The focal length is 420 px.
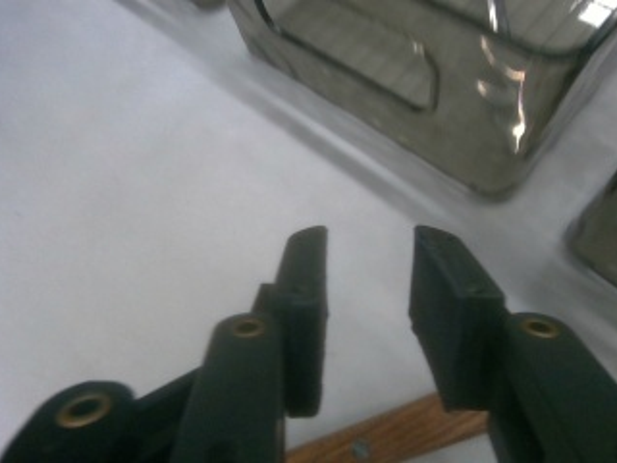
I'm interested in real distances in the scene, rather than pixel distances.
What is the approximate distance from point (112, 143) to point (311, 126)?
0.328 ft

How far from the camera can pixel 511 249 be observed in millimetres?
151

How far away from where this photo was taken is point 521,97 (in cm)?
10.6

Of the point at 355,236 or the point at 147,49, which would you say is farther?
the point at 147,49

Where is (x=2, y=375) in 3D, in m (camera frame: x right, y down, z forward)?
(-0.124, 0.058, 0.177)

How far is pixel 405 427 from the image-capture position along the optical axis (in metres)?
0.127

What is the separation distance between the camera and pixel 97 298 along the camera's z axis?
181 mm

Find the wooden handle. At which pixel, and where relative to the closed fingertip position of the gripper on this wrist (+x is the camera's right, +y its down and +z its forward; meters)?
(388,431), offset (0.009, 0.055, 0.016)

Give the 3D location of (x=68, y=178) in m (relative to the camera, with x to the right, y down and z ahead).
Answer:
(-0.116, -0.026, 0.209)

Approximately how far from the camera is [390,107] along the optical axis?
15.4cm

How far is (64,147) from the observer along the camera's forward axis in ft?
0.714

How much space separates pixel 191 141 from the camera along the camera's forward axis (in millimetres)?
202

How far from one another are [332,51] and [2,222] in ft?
0.582

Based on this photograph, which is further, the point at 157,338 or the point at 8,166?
the point at 8,166

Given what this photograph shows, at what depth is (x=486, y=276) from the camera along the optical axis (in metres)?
0.076

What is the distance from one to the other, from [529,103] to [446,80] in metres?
0.024

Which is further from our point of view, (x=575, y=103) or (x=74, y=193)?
(x=74, y=193)
